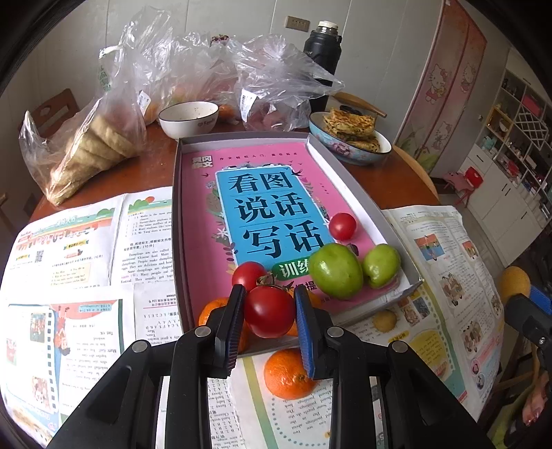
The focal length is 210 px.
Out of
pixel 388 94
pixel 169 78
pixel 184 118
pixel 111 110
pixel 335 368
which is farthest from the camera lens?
pixel 388 94

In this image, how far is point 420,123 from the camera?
128.2 cm

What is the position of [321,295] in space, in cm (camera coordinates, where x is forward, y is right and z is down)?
(19.0, 4.6, 5.6)

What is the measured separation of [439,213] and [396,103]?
1326 mm

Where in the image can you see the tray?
(178, 221)

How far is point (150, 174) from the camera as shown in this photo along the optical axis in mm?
282

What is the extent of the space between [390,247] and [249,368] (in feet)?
0.563

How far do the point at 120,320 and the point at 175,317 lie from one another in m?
0.058

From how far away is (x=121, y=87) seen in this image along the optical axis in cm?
19.5

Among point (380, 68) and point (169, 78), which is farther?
point (380, 68)

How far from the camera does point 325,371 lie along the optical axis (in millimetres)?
66

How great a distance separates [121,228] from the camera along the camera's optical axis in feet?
0.703

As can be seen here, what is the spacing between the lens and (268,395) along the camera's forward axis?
0.137 m

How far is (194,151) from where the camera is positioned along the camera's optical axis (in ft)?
0.999

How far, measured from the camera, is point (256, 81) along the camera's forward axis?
0.314 m

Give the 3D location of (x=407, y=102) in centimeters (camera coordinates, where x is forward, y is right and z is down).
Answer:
(111.7, 101.4, -100.0)

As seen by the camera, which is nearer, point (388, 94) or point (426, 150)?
point (388, 94)

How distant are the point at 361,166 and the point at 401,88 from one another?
1327mm
